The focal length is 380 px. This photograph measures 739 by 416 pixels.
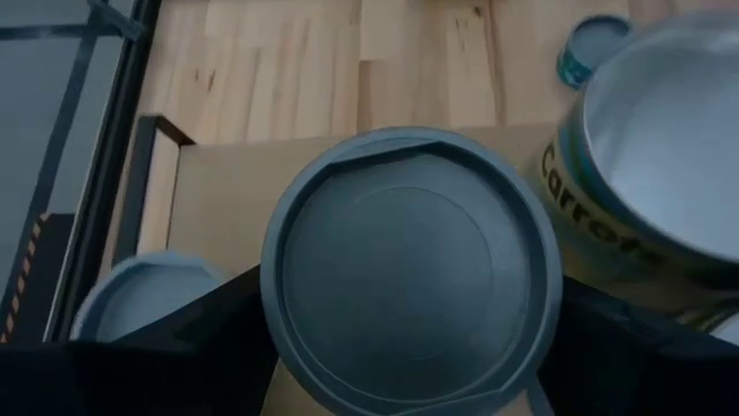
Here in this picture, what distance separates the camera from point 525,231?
0.08 meters

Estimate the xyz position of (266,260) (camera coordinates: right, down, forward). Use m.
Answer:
(-0.022, 0.010, 0.077)

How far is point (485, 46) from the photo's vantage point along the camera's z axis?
38.9 cm

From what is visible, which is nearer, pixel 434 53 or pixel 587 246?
pixel 587 246

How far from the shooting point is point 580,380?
7.5 cm

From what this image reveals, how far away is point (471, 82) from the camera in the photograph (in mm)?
379

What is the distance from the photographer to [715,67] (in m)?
0.10

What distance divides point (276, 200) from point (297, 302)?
13.2 centimetres

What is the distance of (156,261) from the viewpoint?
0.14m

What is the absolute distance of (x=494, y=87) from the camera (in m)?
0.38

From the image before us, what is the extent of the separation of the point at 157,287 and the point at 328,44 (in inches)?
13.58

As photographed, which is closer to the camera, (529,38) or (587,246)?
(587,246)

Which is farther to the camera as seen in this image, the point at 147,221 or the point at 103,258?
the point at 103,258

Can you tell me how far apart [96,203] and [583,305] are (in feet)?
1.43

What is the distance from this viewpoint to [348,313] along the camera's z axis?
80 mm

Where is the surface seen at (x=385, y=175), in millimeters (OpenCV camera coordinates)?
(3, -8, 83)

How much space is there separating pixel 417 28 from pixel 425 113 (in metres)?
0.11

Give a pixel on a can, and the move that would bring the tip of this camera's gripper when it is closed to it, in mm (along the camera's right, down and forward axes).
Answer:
(411,269), offset (-2, -6, -28)
